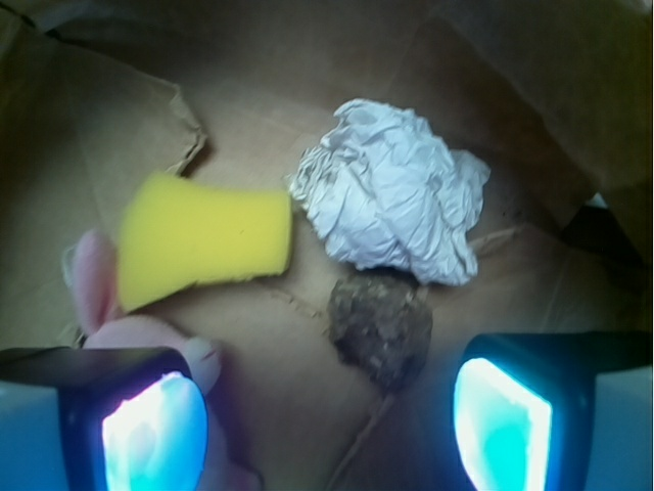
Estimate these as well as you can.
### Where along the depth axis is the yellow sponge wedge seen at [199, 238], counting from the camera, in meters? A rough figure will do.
0.10 m or so.

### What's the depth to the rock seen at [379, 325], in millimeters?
97 mm, roughly.

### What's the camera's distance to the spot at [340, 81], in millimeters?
It's 126 mm away.

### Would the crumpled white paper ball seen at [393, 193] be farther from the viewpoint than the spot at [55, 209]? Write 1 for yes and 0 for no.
0

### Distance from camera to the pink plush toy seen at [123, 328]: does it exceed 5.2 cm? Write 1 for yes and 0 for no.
1

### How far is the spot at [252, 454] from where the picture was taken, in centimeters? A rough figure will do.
The depth is 13 cm.

